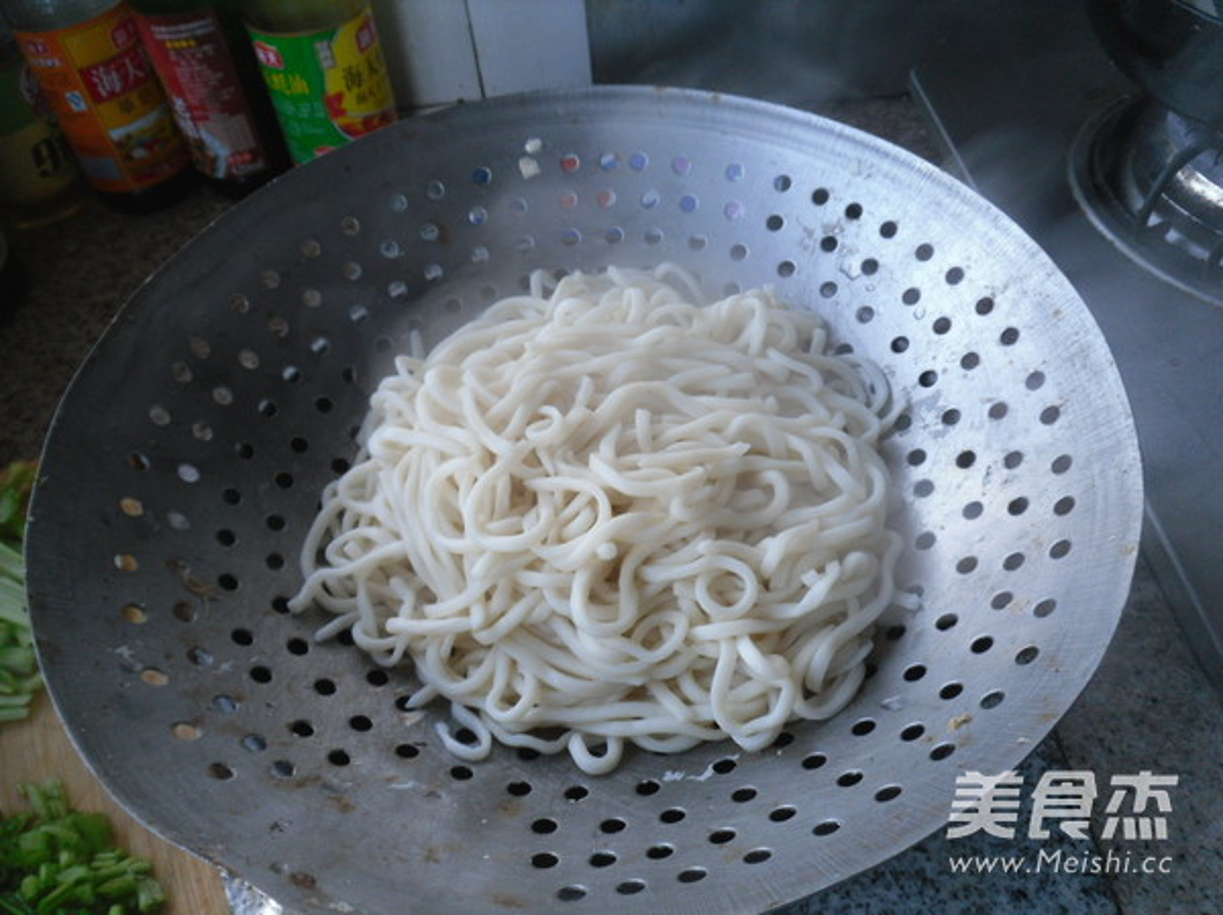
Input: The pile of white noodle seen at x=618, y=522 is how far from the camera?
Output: 46.8 cm.
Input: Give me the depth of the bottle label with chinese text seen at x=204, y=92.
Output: 57.7 cm.
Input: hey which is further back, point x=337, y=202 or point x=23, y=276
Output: Point x=23, y=276.
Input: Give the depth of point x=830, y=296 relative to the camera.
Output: 52.2 cm.
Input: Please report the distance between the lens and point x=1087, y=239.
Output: 56.3 cm.
